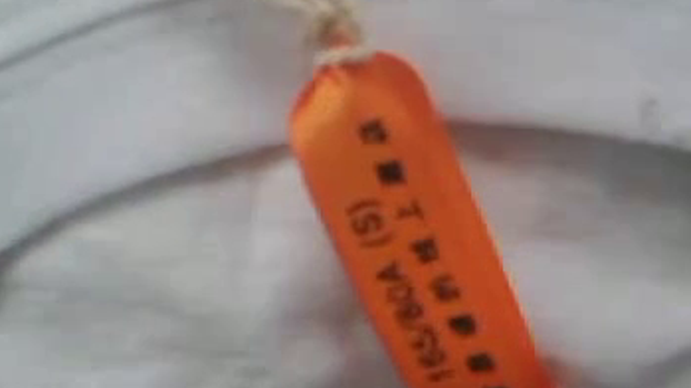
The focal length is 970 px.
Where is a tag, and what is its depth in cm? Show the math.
Location: (389, 187)
Edges: (349, 276), (484, 220)
Size in the image = √((484 - 349)² + (276 - 220)²) = 146 px
Real size ≈ 1.6 cm
Depth = focal length · real size / size in the image = 970 · 1.6 / 146 = 10.6 cm
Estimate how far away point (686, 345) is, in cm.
11.7
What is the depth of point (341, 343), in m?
0.118
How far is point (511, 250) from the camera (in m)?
0.115
